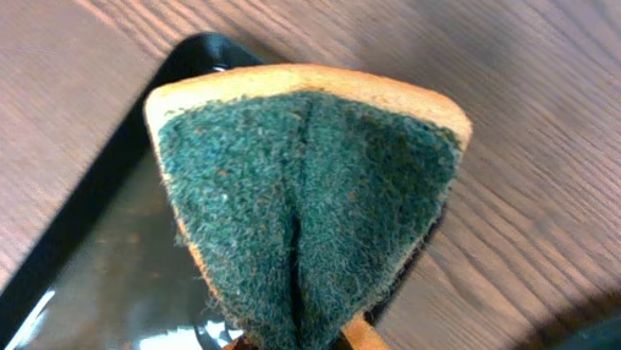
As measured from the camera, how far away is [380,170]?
6.4cm

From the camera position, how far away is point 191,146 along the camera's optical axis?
6.2 centimetres

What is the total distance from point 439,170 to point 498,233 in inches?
9.32

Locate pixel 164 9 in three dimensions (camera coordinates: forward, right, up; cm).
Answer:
(28.4, -10.6, 11.9)

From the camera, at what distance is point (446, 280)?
0.866ft

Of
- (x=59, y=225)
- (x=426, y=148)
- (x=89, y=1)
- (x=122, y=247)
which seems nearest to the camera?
(x=426, y=148)

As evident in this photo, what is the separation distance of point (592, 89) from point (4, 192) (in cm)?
41.5

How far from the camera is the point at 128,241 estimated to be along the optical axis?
256mm

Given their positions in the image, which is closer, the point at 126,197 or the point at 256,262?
the point at 256,262

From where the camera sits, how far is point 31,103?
0.886 feet

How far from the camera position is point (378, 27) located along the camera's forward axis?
0.288 meters

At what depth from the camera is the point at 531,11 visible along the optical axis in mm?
294

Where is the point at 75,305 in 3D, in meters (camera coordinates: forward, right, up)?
(0.248, -0.154, -0.085)

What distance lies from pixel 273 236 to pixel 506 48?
0.285 meters

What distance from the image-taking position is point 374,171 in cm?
6.4

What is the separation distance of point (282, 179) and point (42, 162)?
0.269 m

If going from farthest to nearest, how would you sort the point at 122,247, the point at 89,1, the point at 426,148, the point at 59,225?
the point at 89,1 → the point at 122,247 → the point at 59,225 → the point at 426,148

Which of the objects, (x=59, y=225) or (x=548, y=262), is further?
(x=548, y=262)

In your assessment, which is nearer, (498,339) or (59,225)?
(59,225)

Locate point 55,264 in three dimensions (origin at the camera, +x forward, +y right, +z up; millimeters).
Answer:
(242, -162, -57)

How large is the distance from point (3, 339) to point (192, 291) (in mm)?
121

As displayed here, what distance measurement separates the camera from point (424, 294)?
0.262 metres
